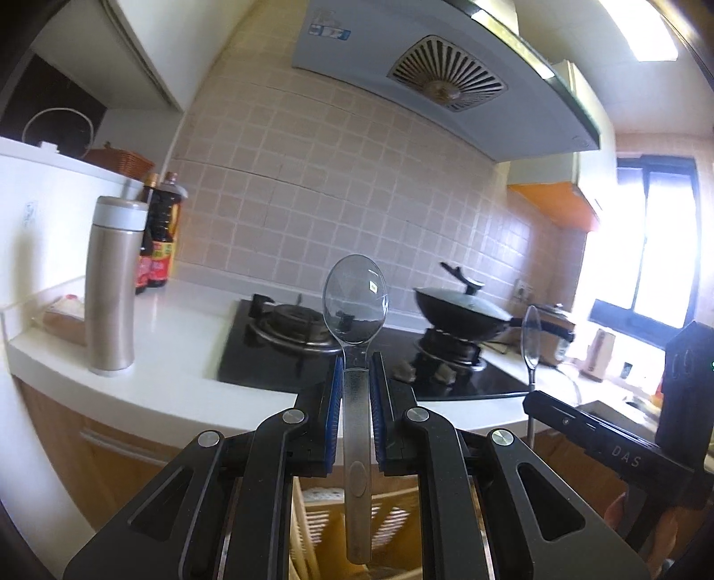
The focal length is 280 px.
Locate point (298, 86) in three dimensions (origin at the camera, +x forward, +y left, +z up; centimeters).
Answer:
(67.0, 18.6, 66.7)

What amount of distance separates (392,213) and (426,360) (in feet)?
1.621

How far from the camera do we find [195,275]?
709 mm

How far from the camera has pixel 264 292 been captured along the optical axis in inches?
30.83

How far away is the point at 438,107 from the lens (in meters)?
0.775

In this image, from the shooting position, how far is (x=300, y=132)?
0.717 metres

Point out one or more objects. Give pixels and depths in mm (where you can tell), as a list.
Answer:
- clear plastic spoon (355, 304)
- lidded wok (463, 308): 598 mm
- bench (179, 384): 269 mm
- yellow slatted utensil basket (321, 522): 153 mm
- steel flask (114, 286)

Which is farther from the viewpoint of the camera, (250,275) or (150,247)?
(250,275)

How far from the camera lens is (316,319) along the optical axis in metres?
0.581

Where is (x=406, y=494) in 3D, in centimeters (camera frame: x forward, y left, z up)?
(17.8, -4.0, -16.1)

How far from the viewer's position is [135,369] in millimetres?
251

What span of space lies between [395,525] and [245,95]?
1.018m

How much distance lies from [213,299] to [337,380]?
2.090 ft

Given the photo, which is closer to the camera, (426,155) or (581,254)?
(426,155)

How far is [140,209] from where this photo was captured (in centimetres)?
21.5

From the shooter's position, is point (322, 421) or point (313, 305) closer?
point (322, 421)

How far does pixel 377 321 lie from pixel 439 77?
2.642 feet

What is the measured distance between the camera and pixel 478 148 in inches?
35.77
